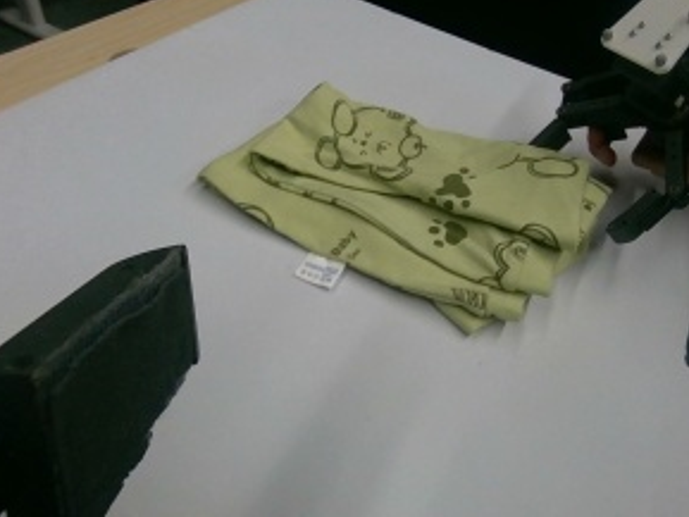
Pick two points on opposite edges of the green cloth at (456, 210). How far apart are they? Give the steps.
Actual size ≈ 22.9 cm
Edge pixels: (283, 118), (566, 268)
Size in the image = √((566 − 283)² + (268 − 118)²) = 320 px
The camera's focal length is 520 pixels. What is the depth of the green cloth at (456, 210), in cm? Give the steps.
Distance = focal length × actual size ÷ size in the image = 520 × 22.9 ÷ 320 = 37.2 cm
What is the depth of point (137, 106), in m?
0.40
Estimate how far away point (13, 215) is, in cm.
30.5
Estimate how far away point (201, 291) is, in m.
0.29
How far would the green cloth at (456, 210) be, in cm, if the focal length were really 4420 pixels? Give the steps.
Distance = focal length × actual size ÷ size in the image = 4420 × 22.9 ÷ 320 = 316.3 cm
